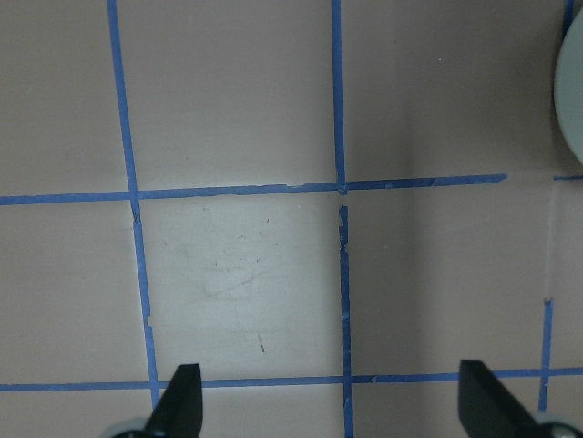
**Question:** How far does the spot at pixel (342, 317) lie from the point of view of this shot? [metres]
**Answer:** 0.508 metres

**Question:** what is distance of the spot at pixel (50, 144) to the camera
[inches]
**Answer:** 18.9 inches

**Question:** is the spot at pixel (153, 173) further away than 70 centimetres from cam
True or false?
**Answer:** false

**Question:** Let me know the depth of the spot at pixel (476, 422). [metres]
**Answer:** 0.131 metres

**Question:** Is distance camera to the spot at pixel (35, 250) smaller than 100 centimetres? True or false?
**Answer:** true

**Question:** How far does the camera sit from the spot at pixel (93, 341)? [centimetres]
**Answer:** 52.2 centimetres

